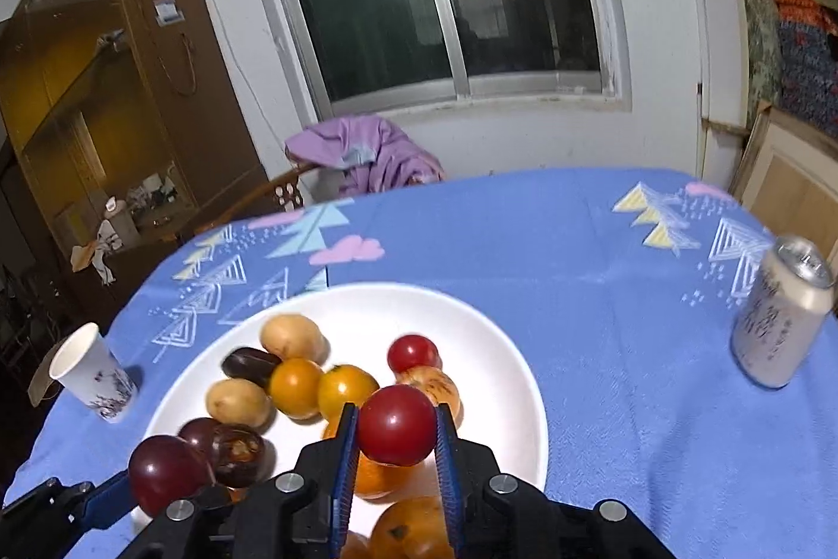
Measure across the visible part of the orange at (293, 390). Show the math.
Physical size ~ 3.8 cm
Endpoints: (291, 418), (297, 357)
Size in pixels = sqrt((297 - 291)**2 + (418 - 357)**2) = 61 px
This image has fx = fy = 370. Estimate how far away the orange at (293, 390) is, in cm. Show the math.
Distance = focal length * physical size / size in pixels = 370 * 3.8 / 61 = 23.0 cm
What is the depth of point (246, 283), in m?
0.402
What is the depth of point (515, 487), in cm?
7.6
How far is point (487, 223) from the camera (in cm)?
36.7
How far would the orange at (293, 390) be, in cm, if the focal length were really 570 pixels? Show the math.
Distance = focal length * physical size / size in pixels = 570 * 3.8 / 61 = 35.5 cm
